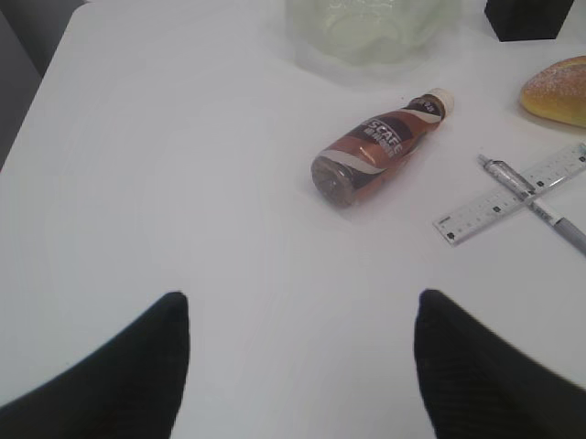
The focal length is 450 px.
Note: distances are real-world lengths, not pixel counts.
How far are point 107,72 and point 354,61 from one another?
0.986ft

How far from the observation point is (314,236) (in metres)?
0.41

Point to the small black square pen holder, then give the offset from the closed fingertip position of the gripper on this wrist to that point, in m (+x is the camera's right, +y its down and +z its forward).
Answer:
(526, 18), offset (0.277, -0.256, 0.426)

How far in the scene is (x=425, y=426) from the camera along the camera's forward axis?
31.4 cm

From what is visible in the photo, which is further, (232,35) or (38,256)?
(232,35)

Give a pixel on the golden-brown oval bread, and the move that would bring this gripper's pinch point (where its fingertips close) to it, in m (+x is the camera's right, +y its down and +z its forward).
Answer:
(558, 90), offset (0.257, -0.144, 0.324)

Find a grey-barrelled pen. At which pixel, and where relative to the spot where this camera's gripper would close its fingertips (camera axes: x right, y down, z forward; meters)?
[536, 204], offset (0.217, -0.032, 0.291)

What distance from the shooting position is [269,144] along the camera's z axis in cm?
47.5

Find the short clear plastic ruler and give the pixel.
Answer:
[513, 192]

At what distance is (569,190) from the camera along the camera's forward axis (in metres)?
0.43

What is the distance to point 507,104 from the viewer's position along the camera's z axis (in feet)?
1.64

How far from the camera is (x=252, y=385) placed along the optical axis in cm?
33.4

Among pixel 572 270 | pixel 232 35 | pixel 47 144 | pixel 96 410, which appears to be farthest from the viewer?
pixel 232 35

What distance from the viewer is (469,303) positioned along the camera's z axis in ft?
1.20

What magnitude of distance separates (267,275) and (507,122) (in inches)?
12.12

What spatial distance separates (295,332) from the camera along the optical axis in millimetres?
355

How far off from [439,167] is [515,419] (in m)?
0.40

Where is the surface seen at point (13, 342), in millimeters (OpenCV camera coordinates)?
(-221, 109, 358)

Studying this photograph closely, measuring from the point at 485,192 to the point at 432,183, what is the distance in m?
0.05

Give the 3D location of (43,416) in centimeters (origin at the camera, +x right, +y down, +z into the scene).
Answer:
(-3.7, 3.1, 6.6)

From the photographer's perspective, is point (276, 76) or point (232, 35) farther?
point (232, 35)
